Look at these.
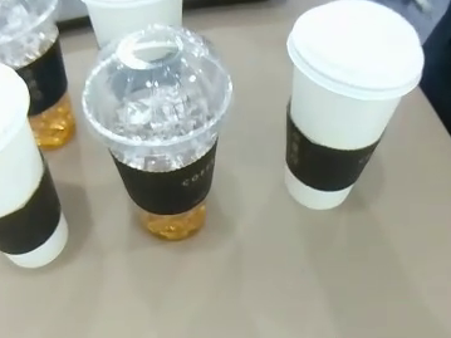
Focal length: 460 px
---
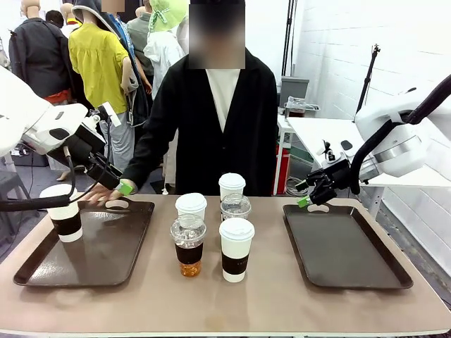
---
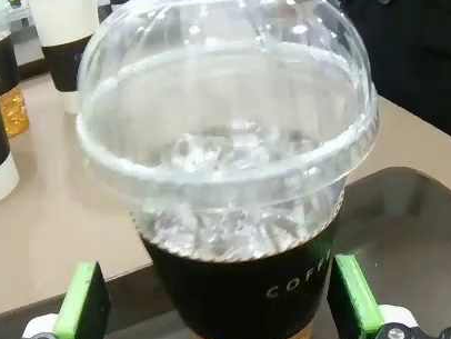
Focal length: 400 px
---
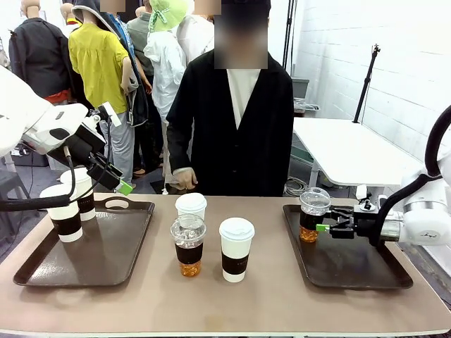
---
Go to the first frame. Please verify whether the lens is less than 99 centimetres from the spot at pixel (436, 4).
No.
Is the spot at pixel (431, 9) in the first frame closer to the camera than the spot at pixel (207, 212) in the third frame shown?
No.
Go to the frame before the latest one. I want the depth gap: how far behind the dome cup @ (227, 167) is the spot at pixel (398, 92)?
Approx. 35.8 centimetres.
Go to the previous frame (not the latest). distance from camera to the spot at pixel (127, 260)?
Approx. 27.2 centimetres.
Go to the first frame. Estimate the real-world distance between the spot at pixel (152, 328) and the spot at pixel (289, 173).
Approx. 17.0 centimetres.
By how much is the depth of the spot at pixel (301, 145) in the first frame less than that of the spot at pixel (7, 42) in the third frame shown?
5.3 centimetres.
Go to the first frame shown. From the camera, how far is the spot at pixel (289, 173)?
Approx. 38.4 centimetres.
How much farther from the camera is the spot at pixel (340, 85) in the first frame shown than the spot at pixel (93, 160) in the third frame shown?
16.5 centimetres.
